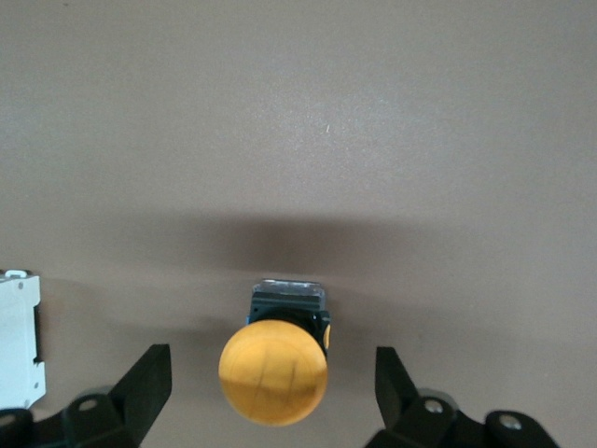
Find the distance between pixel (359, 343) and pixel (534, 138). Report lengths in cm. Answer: Best guess: 14.4 cm.
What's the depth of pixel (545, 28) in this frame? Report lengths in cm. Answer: 18.1 cm.
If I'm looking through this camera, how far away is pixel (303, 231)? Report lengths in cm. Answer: Depth: 19.8 cm.
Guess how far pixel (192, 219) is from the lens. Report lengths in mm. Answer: About 200 mm.
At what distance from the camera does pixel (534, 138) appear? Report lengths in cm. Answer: Roughly 18.7 cm from the viewpoint.
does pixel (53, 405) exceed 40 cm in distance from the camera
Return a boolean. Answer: false
